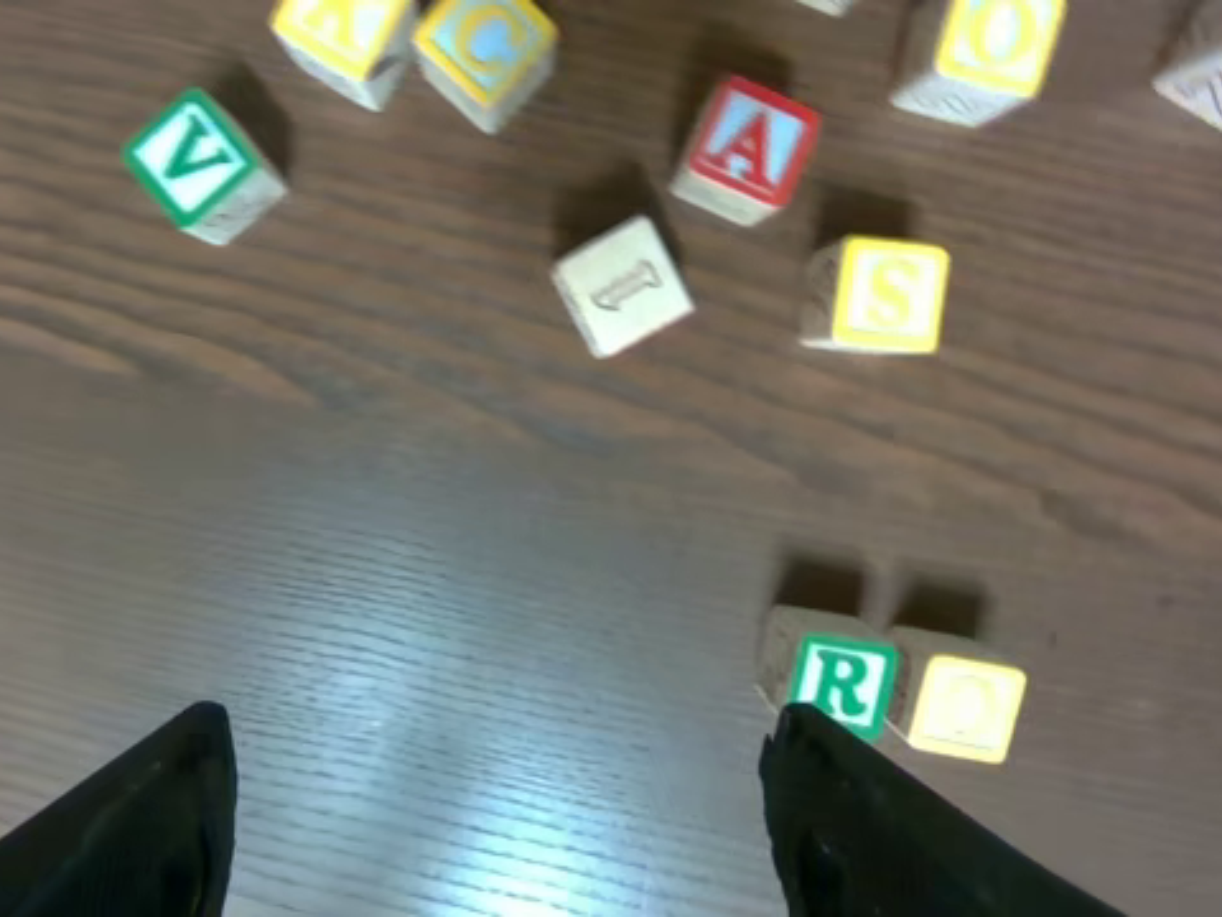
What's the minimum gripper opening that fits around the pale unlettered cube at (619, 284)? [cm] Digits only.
3.2
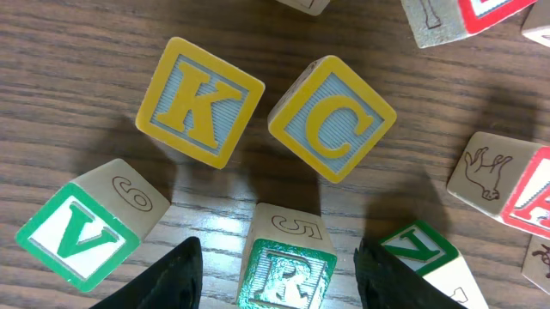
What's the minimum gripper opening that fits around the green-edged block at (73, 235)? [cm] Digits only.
3.0
